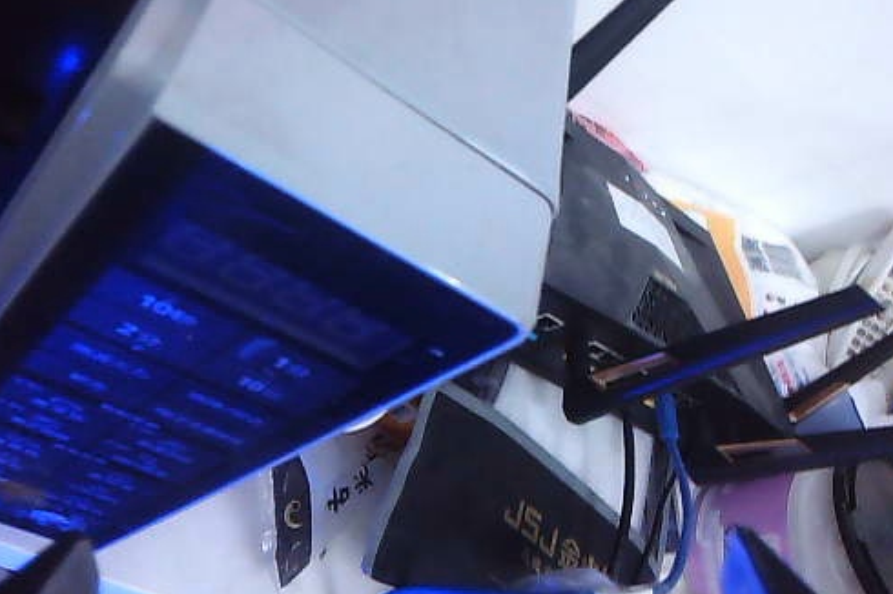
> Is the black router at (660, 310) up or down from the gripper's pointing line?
It's down.
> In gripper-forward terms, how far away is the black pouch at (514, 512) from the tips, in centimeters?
Approx. 21.2 cm.
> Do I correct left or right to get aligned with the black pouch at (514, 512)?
From what I can see, right.
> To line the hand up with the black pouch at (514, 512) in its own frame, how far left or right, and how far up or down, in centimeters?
The gripper should go 1.8 cm to the right and 25.8 cm down.
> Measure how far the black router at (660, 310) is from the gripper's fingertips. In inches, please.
About 16.1 in straight-line.
